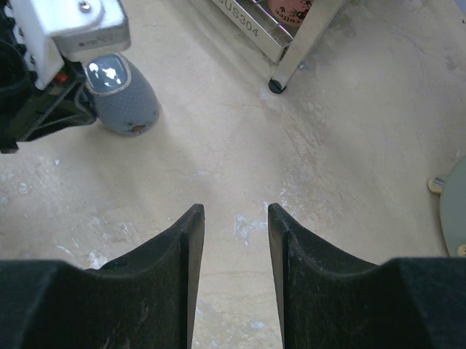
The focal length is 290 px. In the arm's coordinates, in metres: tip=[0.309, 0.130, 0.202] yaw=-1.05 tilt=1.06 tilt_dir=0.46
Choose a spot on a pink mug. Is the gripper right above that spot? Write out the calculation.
Pink mug: at (290, 12)
Going straight down, the gripper lands at: (219, 218)
Error right in the image ≈ 0.074 m
Error up in the image ≈ 0.225 m
Image right, in the arm's axes = (cos(yaw), sin(yaw)) = (cos(-1.05), sin(-1.05)) = (0.498, -0.867)
Image up, in the arm's axes = (-sin(yaw), cos(yaw)) = (0.867, 0.498)
Move = error right * image right + error up * image up = 0.074 * (0.498, -0.867) + 0.225 * (0.867, 0.498) = (0.232, 0.048) m
Goal = tip + move = (0.309, 0.130) + (0.232, 0.048) = (0.541, 0.178) m
Distance to move = sqrt(0.232^2 + 0.048^2) = 0.237 m
Lined up (within 0.02 m)? 0.237 >= 0.02, so no
